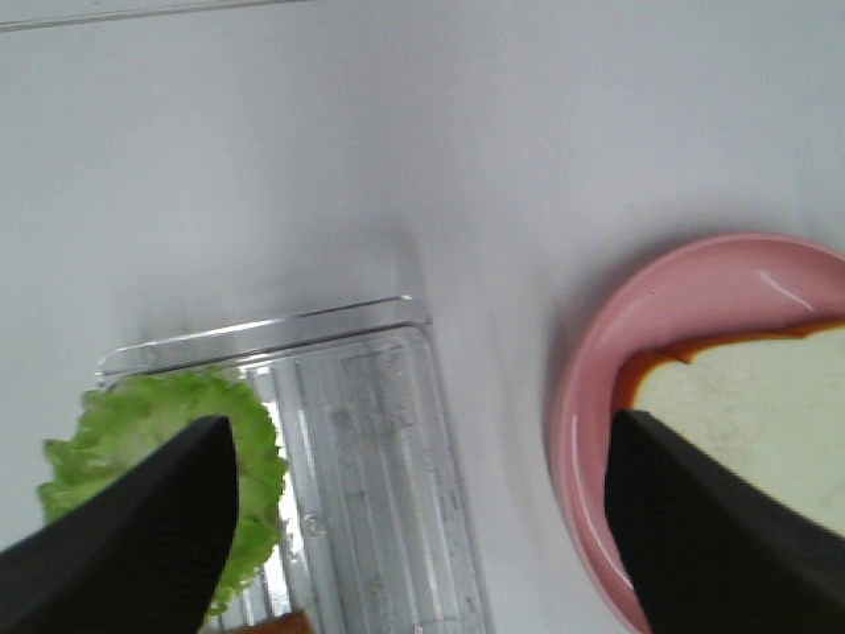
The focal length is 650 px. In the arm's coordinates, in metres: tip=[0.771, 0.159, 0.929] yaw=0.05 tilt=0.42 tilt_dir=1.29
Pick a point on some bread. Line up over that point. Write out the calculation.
Bread: pixel (755, 396)
Where the gripper would land: (353, 364)
Gap right in the image ≈ 0.191 m
Gap up in the image ≈ -0.013 m
Image right, in the arm's axes = (cos(yaw), sin(yaw)) = (cos(0.05), sin(0.05)) = (0.999, 0.050)
Image up, in the arm's axes = (-sin(yaw), cos(yaw)) = (-0.050, 0.999)
Move = gap right × image right + gap up × image up = 0.191 × (0.999, 0.050) + (-0.013) × (-0.050, 0.999) = (0.191, -0.003) m
Goal = tip + move = (0.771, 0.159) + (0.191, -0.003) = (0.962, 0.156) m
Distance to move = √(0.191² + (-0.003)²) = 0.191 m
Lined up already (within 0.02 m)? 0.191 ≥ 0.02, so no
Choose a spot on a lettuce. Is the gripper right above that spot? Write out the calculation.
Lettuce: pixel (127, 422)
Where the gripper would land: (353, 364)
Gap right in the image ≈ -0.088 m
Gap up in the image ≈ -0.018 m
Image right, in the arm's axes = (cos(yaw), sin(yaw)) = (cos(0.05), sin(0.05)) = (0.999, 0.050)
Image up, in the arm's axes = (-sin(yaw), cos(yaw)) = (-0.050, 0.999)
Move = gap right × image right + gap up × image up = -0.088 × (0.999, 0.050) + (-0.018) × (-0.050, 0.999) = (-0.087, -0.022) m
Goal = tip + move = (0.771, 0.159) + (-0.087, -0.022) = (0.684, 0.137) m
Distance to move = √((-0.087)² + (-0.022)²) = 0.090 m
Lined up (within 0.02 m)? 0.090 ≥ 0.02, so no
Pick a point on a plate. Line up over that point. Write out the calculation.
Plate: pixel (732, 283)
Where the gripper would land: (353, 364)
Gap right in the image ≈ 0.191 m
Gap up in the image ≈ 0.042 m
Image right, in the arm's axes = (cos(yaw), sin(yaw)) = (cos(0.05), sin(0.05)) = (0.999, 0.050)
Image up, in the arm's axes = (-sin(yaw), cos(yaw)) = (-0.050, 0.999)
Move = gap right × image right + gap up × image up = 0.191 × (0.999, 0.050) + 0.042 × (-0.050, 0.999) = (0.189, 0.052) m
Goal = tip + move = (0.771, 0.159) + (0.189, 0.052) = (0.960, 0.211) m
Distance to move = √(0.189² + 0.052²) = 0.196 m
Lined up already (within 0.02 m)? 0.196 ≥ 0.02, so no
